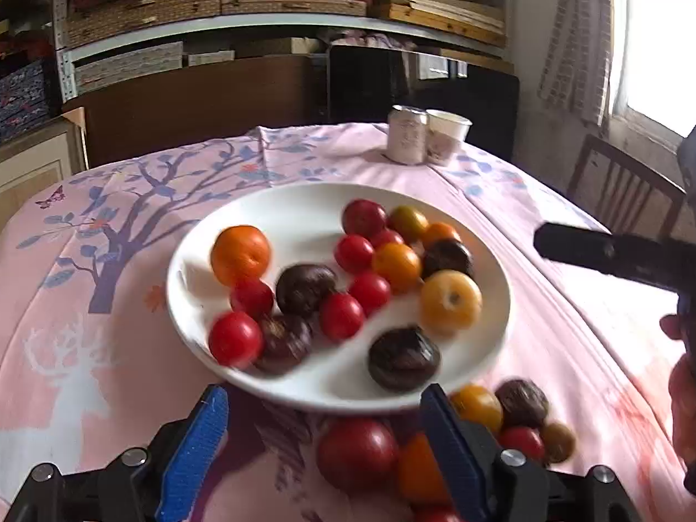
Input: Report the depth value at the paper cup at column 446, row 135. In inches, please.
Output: 18.4 inches
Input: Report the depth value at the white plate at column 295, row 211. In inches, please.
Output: 12.7 inches
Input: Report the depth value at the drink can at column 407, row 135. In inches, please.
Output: 18.3 inches
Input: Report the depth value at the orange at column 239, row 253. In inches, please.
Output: 9.2 inches
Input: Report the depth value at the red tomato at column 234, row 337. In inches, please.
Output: 6.6 inches
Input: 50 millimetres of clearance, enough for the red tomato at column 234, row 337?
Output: yep
